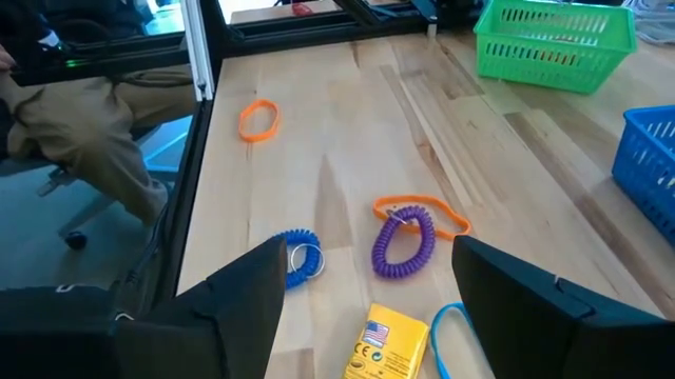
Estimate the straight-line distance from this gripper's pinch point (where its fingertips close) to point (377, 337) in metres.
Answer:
0.116

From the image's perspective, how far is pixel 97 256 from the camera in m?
1.237

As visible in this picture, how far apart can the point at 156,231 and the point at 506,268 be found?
0.279 m

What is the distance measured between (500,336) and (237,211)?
0.821 ft

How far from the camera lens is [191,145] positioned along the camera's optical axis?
0.361 meters

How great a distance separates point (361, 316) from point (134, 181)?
0.905 metres

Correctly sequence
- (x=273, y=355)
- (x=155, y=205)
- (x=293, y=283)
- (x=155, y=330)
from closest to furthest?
(x=155, y=330)
(x=273, y=355)
(x=293, y=283)
(x=155, y=205)

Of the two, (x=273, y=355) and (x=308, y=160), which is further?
(x=308, y=160)

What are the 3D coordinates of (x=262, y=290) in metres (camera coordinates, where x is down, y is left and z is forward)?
(0.024, 0.019, 0.080)

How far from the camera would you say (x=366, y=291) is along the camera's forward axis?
237mm

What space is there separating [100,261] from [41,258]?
0.232 metres

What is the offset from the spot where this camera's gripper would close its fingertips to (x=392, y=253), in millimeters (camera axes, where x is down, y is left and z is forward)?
(30, -25, 146)

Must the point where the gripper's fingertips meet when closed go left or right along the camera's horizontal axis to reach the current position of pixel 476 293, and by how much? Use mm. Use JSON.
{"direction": "right", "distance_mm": 24}

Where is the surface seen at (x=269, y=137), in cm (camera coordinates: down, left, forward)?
(-5.4, 8.0, 36.2)

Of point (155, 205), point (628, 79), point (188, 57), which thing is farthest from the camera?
point (155, 205)

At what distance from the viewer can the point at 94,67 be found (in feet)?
1.561

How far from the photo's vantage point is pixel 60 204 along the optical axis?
1.408 m

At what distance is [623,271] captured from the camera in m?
0.233

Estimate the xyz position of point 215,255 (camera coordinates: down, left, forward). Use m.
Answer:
(0.052, 0.100, 0.265)

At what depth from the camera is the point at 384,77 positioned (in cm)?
42.9

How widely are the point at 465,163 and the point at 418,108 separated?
0.096 m

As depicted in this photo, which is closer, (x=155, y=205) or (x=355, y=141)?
(x=355, y=141)

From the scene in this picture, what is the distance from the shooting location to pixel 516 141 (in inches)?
13.01

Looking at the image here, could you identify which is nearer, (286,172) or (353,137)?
(286,172)

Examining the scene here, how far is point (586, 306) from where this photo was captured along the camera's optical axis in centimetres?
6.2

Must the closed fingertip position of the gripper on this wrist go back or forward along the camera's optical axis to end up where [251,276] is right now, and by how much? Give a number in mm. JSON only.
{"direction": "back", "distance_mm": 34}

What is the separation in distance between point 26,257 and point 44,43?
1.189m
